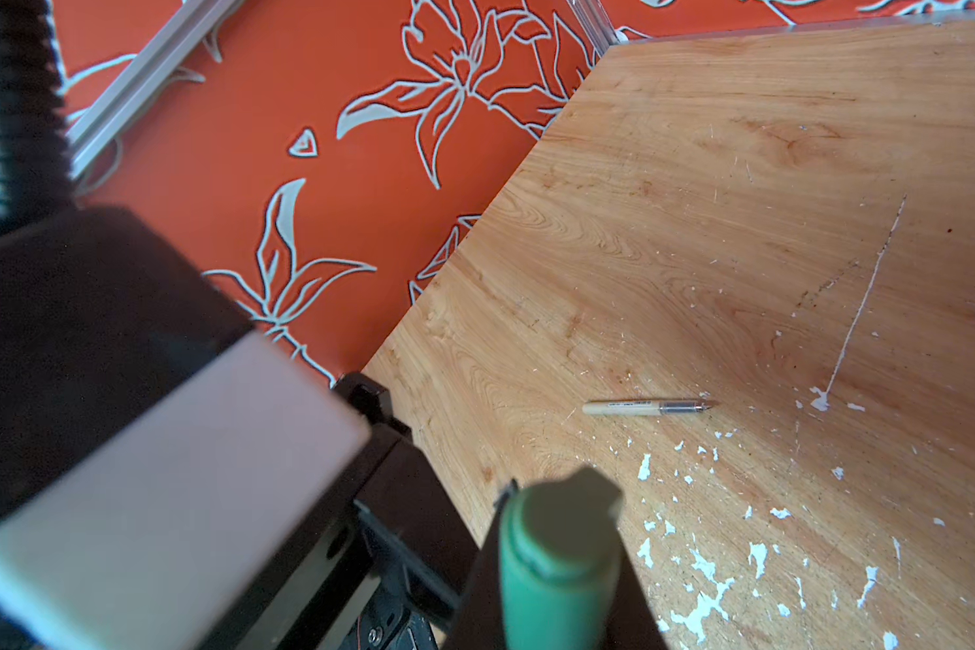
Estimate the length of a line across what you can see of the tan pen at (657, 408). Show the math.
Actual span ≈ 12.0 cm
Edge pixels: (582, 408), (711, 408)
Apparent span = 711 - 582 = 129 px
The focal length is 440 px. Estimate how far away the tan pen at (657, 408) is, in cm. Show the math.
Distance = focal length · actual span / apparent span = 440 · 12.0 / 129 = 40.9 cm
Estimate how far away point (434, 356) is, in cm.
61.5
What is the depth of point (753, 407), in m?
0.337
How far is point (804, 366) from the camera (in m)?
0.330
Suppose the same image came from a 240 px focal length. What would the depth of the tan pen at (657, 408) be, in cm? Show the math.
Distance = focal length · actual span / apparent span = 240 · 12.0 / 129 = 22.3 cm
